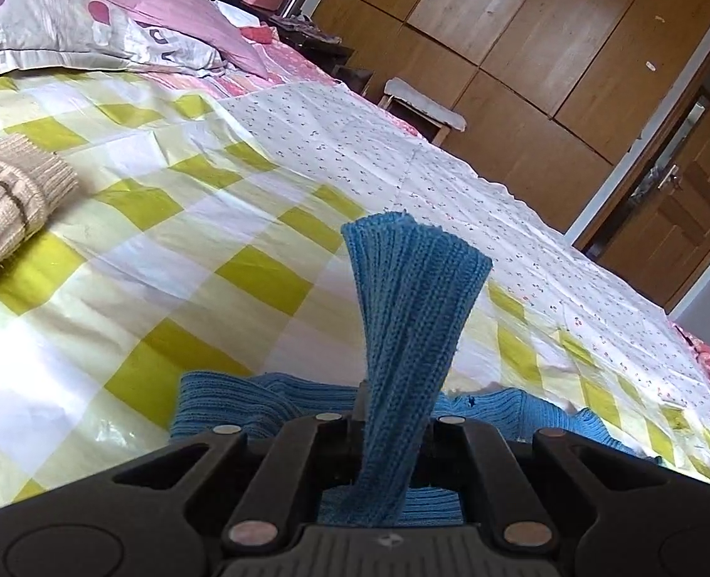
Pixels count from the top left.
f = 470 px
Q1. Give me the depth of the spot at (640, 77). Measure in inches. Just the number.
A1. 71.8

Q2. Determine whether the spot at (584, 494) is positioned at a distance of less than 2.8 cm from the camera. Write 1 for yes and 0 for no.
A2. 0

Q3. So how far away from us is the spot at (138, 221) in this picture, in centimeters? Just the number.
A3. 28.8

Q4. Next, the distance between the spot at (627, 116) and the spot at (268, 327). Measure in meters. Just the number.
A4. 2.343

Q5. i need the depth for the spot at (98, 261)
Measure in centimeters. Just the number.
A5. 23.6

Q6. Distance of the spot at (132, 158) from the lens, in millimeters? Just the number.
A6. 340

